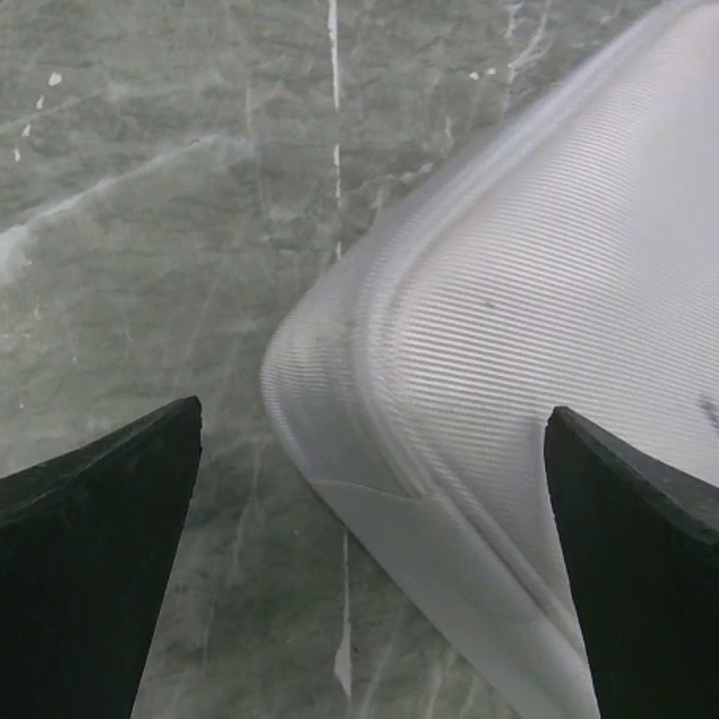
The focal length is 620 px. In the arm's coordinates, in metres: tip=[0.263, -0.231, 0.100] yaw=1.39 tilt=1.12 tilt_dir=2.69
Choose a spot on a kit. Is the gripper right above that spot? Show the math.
Kit: pixel (604, 277)
Going straight down, the gripper lands at: (371, 417)
Error right in the image ≈ 0.070 m
Error up in the image ≈ 0.043 m
Image right, in the arm's axes = (cos(yaw), sin(yaw)) = (cos(1.39), sin(1.39)) = (0.180, 0.984)
Image up, in the arm's axes = (-sin(yaw), cos(yaw)) = (-0.984, 0.180)
Move = error right × image right + error up × image up = 0.070 × (0.180, 0.984) + 0.043 × (-0.984, 0.180) = (-0.030, 0.077) m
New position = tip + move = (0.263, -0.231) + (-0.030, 0.077) = (0.233, -0.154) m
Distance to move = √((-0.030)² + 0.077²) = 0.083 m
Lined up (within 0.02 m)? 0.083 ≥ 0.02, so no
